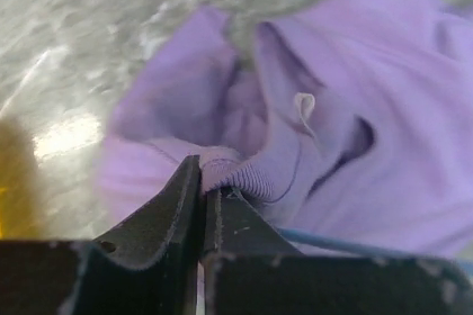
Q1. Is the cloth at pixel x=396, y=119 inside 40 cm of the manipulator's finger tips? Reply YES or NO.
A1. YES

